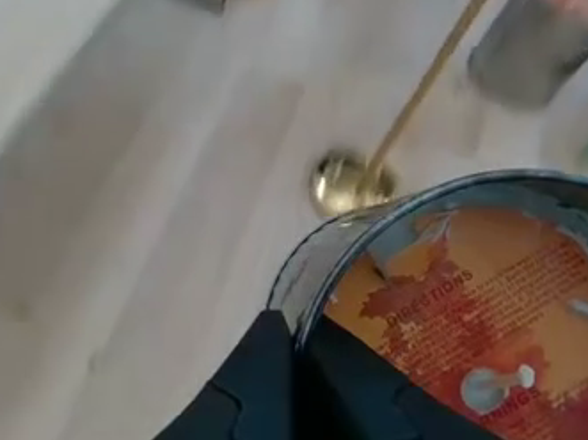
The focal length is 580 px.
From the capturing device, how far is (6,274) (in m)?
0.32

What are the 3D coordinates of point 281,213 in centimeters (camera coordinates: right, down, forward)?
(-1.0, -0.4, 40.0)

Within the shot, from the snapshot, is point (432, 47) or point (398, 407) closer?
point (398, 407)

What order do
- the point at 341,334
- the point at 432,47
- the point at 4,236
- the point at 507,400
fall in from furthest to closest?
the point at 432,47 → the point at 4,236 → the point at 507,400 → the point at 341,334

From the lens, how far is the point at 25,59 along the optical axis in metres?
0.22

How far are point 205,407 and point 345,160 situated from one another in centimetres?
38.0

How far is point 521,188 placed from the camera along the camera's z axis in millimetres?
125

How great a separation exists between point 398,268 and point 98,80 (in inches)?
14.27

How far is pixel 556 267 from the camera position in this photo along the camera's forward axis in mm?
126

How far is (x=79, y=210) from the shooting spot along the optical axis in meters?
0.36

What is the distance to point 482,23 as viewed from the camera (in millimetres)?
583

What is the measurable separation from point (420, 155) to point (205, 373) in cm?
24.6

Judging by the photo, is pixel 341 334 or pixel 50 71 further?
pixel 50 71

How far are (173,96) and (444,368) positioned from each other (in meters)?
0.36

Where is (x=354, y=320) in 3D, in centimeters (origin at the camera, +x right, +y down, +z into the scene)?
(1.2, 2.0, 11.8)

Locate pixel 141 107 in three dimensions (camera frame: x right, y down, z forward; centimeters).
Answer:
(-11.4, -8.4, 41.8)

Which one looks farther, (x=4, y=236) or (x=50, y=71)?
(x=4, y=236)

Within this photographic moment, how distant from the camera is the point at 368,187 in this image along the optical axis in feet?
1.40

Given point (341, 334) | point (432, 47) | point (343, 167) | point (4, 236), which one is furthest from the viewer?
point (432, 47)

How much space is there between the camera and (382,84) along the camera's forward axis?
1.634 feet

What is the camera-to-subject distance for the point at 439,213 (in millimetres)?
123

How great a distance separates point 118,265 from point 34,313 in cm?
5.7
